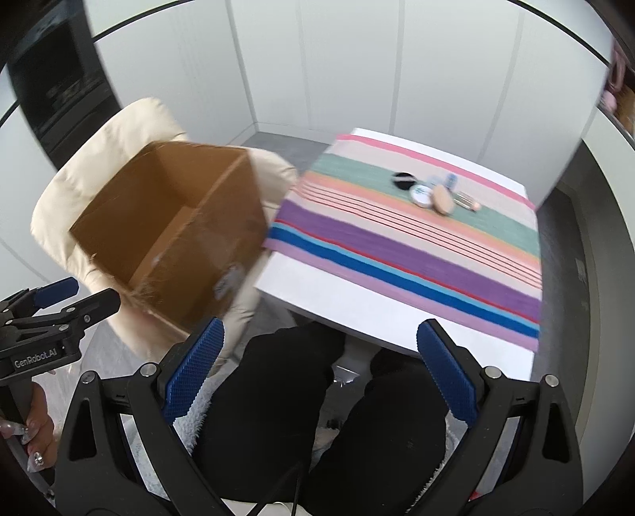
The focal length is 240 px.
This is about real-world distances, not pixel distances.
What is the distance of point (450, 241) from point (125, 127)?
0.841 metres

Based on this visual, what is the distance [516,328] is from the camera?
329mm

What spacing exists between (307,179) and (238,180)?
0.741 feet

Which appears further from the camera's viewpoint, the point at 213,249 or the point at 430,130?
the point at 430,130

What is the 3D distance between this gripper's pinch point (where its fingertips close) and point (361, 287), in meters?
0.284

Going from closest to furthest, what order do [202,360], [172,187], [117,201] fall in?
[202,360] < [117,201] < [172,187]

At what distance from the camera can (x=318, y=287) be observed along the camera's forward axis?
1.343 feet

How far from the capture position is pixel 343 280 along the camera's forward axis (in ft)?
1.352

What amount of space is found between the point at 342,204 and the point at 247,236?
20.6cm

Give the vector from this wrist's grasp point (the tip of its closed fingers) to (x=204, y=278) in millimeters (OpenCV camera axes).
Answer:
(-171, 6, 207)

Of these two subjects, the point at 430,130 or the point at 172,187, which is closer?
the point at 172,187

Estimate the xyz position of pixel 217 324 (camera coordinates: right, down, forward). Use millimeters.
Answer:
(-47, 34, 103)

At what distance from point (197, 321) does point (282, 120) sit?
4.477ft

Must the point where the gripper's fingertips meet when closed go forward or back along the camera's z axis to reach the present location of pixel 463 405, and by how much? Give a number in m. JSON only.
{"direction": "back", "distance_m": 0.069}

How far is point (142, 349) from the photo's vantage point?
0.288 meters

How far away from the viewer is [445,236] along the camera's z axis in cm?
44.5

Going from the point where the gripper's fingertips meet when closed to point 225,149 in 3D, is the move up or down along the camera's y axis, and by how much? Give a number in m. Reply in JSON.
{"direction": "up", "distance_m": 0.205}

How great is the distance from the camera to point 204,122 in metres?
1.098

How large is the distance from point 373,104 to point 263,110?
0.721 m

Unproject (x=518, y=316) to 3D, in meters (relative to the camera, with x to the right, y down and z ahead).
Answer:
(0.383, 0.127, 0.339)

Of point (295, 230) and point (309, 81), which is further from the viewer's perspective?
point (309, 81)

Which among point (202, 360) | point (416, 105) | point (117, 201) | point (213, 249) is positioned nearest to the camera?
point (202, 360)

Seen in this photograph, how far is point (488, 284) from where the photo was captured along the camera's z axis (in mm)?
382

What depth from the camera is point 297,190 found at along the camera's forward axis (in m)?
0.516

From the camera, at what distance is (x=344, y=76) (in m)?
0.949

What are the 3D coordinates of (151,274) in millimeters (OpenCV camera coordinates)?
(-195, 28, 237)

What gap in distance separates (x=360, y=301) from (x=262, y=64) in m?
1.354
